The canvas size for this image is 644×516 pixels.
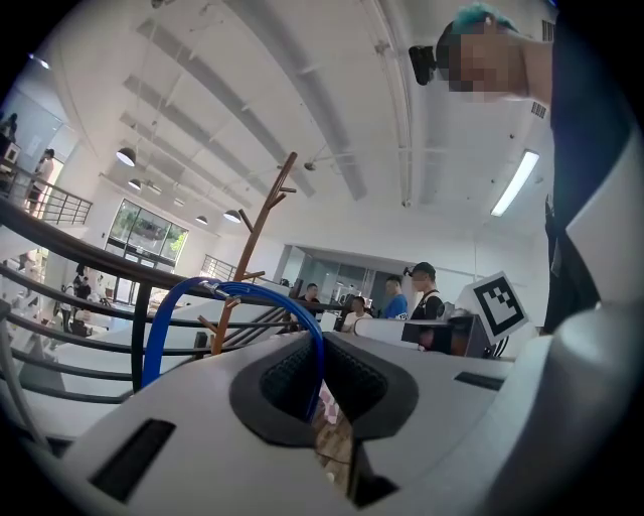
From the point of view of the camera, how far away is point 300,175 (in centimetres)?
360.3

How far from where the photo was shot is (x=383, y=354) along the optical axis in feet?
0.21

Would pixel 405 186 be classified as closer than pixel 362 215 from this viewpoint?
Yes

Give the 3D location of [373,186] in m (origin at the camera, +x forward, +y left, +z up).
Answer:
(3.062, -1.220, 1.552)

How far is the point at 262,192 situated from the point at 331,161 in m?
2.49

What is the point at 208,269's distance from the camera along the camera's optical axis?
17.322 ft

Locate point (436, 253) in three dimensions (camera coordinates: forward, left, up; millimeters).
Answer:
(2411, -2191, 70)

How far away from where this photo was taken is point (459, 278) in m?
2.11

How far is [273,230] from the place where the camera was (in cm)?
469.6

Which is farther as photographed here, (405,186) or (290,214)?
(290,214)

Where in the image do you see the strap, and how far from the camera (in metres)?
[178,295], 0.100 metres

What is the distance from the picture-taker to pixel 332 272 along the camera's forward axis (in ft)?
16.64

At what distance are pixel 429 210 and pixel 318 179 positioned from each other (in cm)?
264.6

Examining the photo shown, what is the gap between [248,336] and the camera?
2519mm

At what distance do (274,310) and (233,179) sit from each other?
399.0 centimetres

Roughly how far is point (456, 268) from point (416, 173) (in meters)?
1.80

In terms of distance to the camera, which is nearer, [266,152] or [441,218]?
[441,218]

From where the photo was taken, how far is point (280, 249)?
4.39 metres
